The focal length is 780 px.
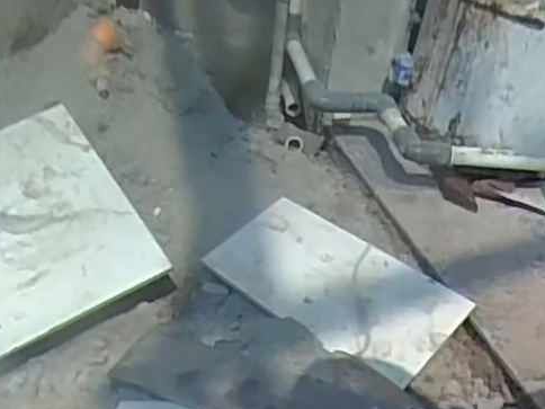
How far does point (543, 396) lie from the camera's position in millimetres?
766

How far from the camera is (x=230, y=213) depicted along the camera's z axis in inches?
40.28

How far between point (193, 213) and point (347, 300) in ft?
0.937

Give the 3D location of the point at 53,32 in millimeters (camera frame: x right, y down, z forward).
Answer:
(-351, -276, 1267)

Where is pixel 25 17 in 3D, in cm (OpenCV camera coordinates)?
(-39.6, -29.9, 126.8)

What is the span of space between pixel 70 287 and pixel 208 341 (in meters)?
0.169

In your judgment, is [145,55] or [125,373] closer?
[125,373]

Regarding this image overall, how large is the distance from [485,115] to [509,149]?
59 millimetres

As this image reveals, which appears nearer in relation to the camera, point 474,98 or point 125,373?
point 125,373

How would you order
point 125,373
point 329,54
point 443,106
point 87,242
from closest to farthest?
point 125,373 → point 87,242 → point 443,106 → point 329,54

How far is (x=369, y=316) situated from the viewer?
863mm

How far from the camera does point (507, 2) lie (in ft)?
3.404

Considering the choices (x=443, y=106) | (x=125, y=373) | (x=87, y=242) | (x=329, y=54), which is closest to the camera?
(x=125, y=373)

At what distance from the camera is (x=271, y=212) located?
39.89 inches

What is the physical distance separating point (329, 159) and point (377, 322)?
18.49 inches

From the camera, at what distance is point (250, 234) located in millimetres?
965

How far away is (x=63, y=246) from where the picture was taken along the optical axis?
3.075ft

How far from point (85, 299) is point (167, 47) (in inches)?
21.26

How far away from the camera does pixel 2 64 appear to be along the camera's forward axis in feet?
4.066

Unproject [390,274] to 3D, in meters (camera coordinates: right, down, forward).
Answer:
(0.140, 0.083, 0.916)

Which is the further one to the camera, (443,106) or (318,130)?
(318,130)

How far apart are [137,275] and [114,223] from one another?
10.4cm

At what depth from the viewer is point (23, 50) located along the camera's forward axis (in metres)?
1.256
